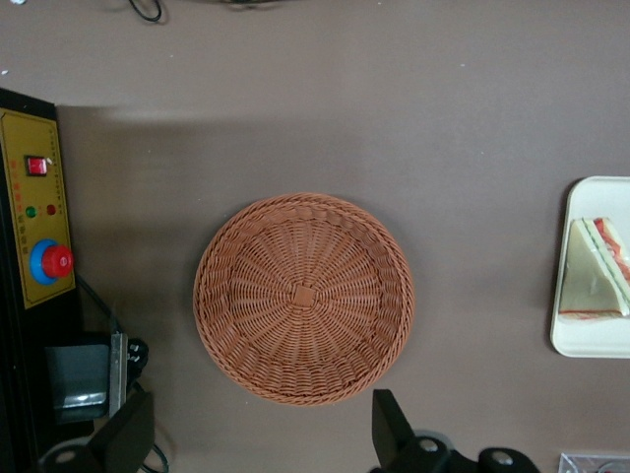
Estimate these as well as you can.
[request] How far into the scene is the spot at 128,72, counting from the camera?
[reply] 513 millimetres
[request] Range to the spot at 184,394?
[reply] 585 millimetres
[request] Tell me the distance from the camera to the spot at 125,222.
[reply] 544 millimetres
[request] Range to the spot at 590,53?
[reply] 506 millimetres
[request] Quick one: depth of the spot at 242,417?
[reply] 591 millimetres
[request] What's the depth of the spot at 385,382 in this frame?
[reply] 581 millimetres
[request] From where this photo was taken, how far away is the spot at 307,429?
[reply] 594 millimetres
